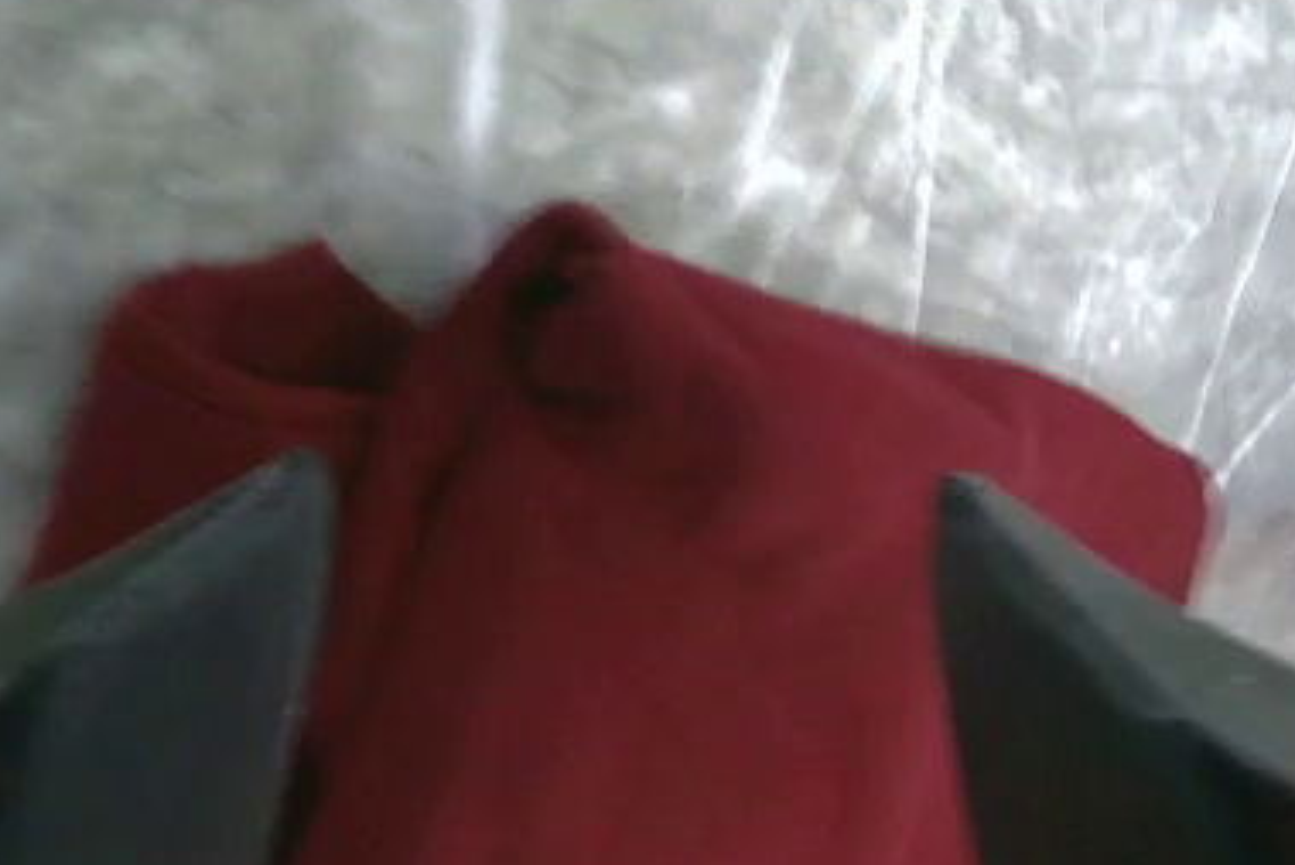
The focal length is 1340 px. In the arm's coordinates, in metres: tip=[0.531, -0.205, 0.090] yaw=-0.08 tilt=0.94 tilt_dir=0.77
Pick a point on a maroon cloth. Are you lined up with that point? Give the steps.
Maroon cloth: at (650, 846)
Where the gripper would land if it went straight down: (399, 405)
Gap right in the image: about 0.050 m
Gap up in the image: about -0.092 m
Image right, in the arm's axes = (cos(yaw), sin(yaw)) = (cos(-0.08), sin(-0.08)) = (0.997, -0.080)
Image up, in the arm's axes = (-sin(yaw), cos(yaw)) = (0.080, 0.997)
Move = gap right * image right + gap up * image up = 0.050 * (0.997, -0.080) + (-0.092) * (0.080, 0.997) = (0.042, -0.096) m
Target = tip + move = (0.531, -0.205) + (0.042, -0.096) = (0.573, -0.301) m
Length of the move = sqrt(0.042^2 + (-0.096)^2) = 0.105 m
Lined up (within 0.02 m)? 0.105 >= 0.02, so no
